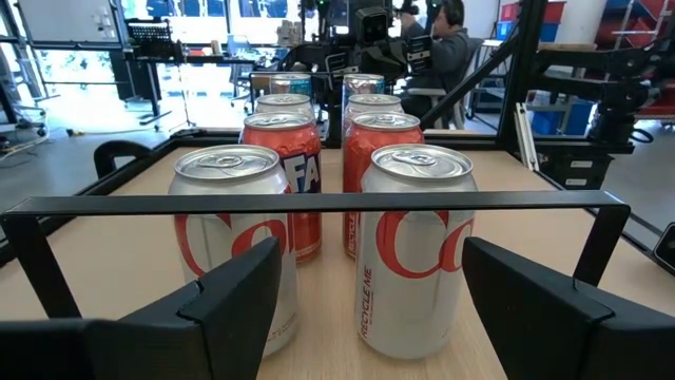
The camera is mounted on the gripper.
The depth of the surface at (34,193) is 2425 millimeters.
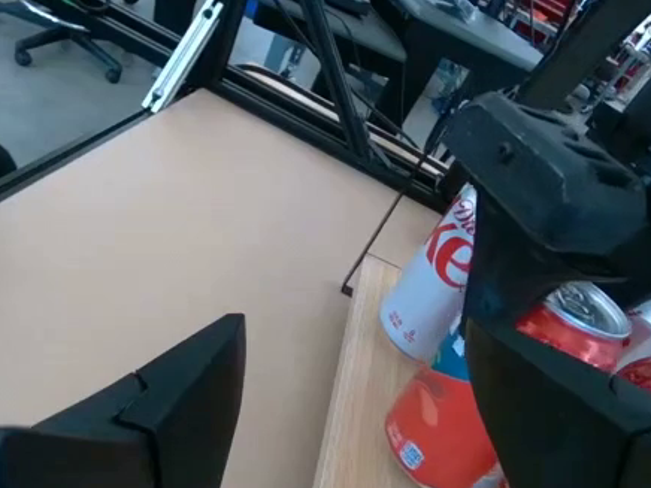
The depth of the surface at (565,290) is 213 millimeters.
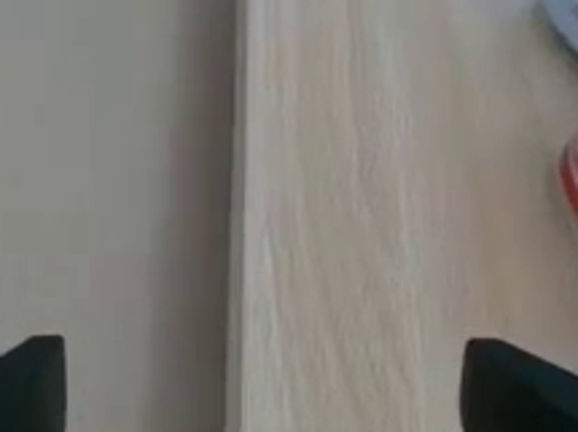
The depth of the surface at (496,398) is 99 millimeters.
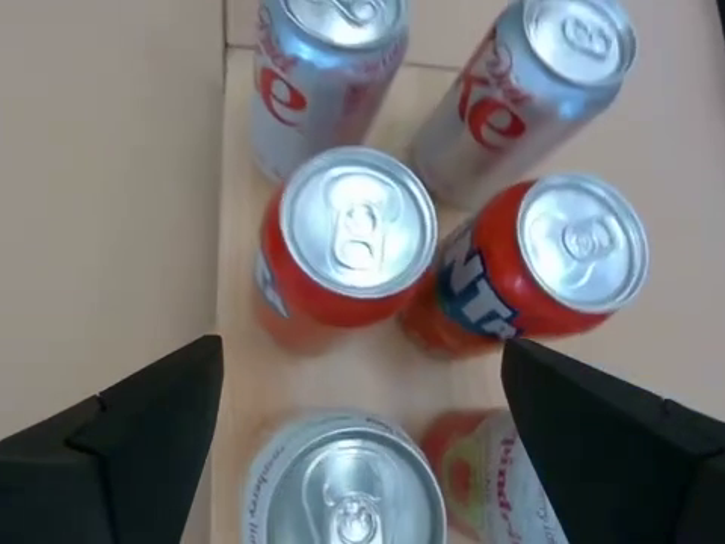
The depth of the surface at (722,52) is 490 millimeters.
